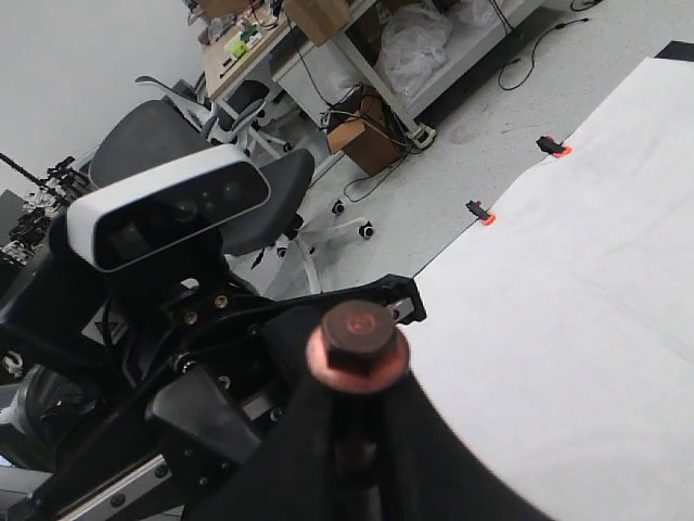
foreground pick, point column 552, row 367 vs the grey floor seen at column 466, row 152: point column 552, row 367
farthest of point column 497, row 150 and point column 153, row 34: point column 153, row 34
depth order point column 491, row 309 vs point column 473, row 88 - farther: point column 473, row 88
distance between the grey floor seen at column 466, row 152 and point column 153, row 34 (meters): 2.41
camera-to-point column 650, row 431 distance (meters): 0.43
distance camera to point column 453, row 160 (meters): 2.31
